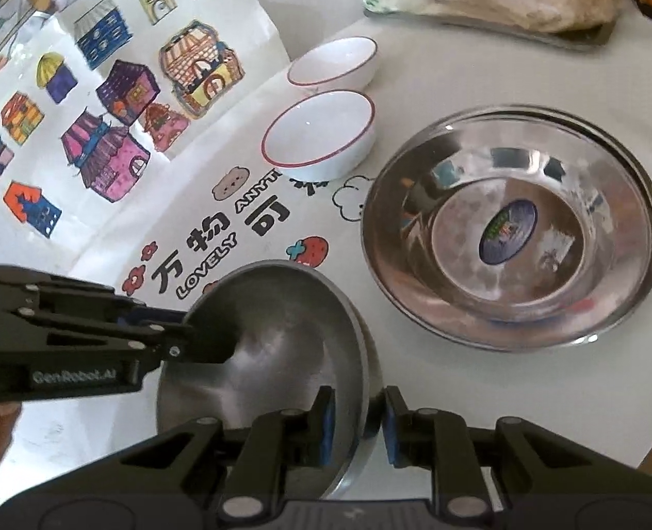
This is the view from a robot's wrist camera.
What distance is the spot at <493, 129> from the camera at?
A: 0.218 m
B: 0.125 m
Answer:
A: 0.218 m
Which one is closer to the lens, the spot at <86, 389> or the spot at <414, 206>, in this image?
A: the spot at <86, 389>
B: the spot at <414, 206>
Answer:
A: the spot at <86, 389>
Measure the spot at <86, 389> to the spot at <493, 129>, straight line.
A: 0.026 m
B: 0.120 m
C: 0.056 m
D: 0.257 m
Answer:
D: 0.257 m
please estimate depth for the spot at <113, 142>
A: 0.239 m
B: 0.363 m
C: 0.157 m
Answer:
B: 0.363 m
distance camera the spot at <343, 332>
A: 0.087 m
B: 0.048 m
C: 0.159 m
Answer:
C: 0.159 m
Between the spot at <85, 274> and the spot at <414, 385>, which is at greater depth?
A: the spot at <85, 274>
B: the spot at <414, 385>
Answer:
A: the spot at <85, 274>
Checking: how far is the spot at <113, 142> from the spot at <414, 385>?
A: 0.390 m
B: 0.683 m
Answer:
A: 0.390 m
